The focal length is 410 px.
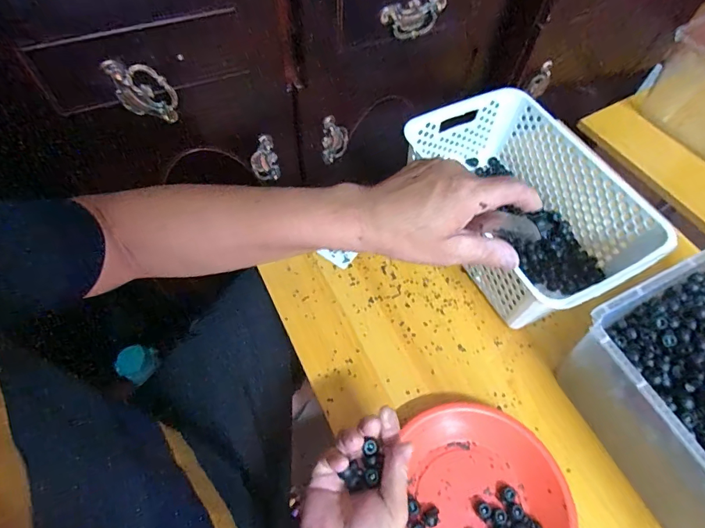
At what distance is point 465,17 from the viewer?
1.773ft

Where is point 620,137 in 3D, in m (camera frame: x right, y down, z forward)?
(0.507, -0.239, 0.771)

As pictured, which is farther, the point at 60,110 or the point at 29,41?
the point at 60,110

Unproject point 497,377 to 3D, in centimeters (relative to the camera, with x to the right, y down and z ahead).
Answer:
(17.4, 13.6, 49.2)

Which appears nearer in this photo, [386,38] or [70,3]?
[70,3]

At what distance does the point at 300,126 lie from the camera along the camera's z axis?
0.589 metres

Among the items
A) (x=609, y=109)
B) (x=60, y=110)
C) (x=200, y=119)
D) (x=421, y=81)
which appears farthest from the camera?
(x=609, y=109)

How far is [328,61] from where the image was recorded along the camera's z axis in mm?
520

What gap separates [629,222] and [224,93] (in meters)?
0.524

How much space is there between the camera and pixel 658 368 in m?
0.410

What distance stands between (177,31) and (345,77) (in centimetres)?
21.8

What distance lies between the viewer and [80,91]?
1.358 ft

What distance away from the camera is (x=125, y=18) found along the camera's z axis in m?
0.381

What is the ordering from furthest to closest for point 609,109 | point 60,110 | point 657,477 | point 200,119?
1. point 609,109
2. point 200,119
3. point 60,110
4. point 657,477

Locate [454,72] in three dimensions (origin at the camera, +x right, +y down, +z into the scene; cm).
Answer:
(15.0, -28.5, 60.8)

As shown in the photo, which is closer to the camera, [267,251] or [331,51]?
[267,251]

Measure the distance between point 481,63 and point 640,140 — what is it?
389 mm

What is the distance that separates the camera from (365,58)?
53.8 centimetres

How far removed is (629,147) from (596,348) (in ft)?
1.808

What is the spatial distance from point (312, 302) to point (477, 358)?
8.59 inches

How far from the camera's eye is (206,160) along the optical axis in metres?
0.563

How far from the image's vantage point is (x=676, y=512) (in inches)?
14.95

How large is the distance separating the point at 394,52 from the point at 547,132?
0.242 metres
